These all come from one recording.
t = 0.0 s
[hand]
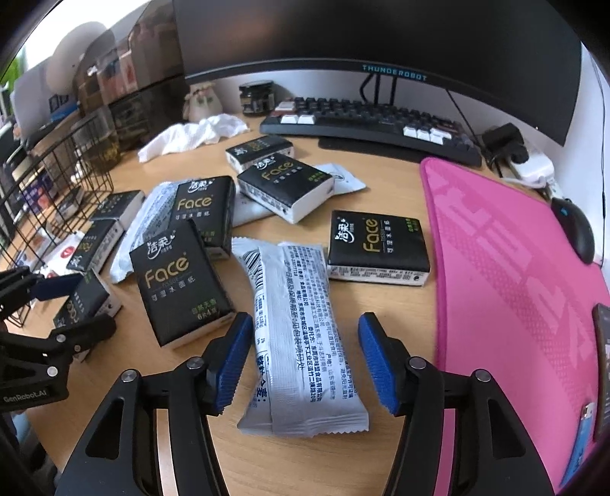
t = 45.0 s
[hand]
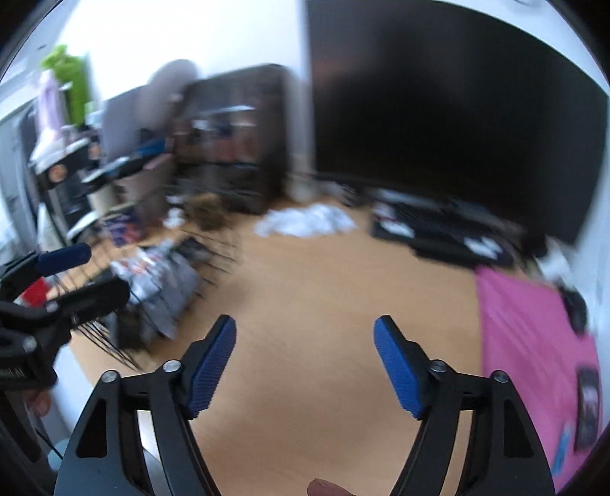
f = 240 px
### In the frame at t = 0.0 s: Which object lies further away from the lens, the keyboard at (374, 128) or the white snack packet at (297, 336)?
keyboard

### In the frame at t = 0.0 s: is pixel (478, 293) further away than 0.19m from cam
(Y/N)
N

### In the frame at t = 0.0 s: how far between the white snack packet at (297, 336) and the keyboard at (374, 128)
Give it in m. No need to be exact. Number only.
0.27

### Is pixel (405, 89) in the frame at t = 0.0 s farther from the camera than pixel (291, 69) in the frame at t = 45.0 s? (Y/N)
N

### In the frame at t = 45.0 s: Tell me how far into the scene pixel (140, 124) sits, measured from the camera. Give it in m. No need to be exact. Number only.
0.40

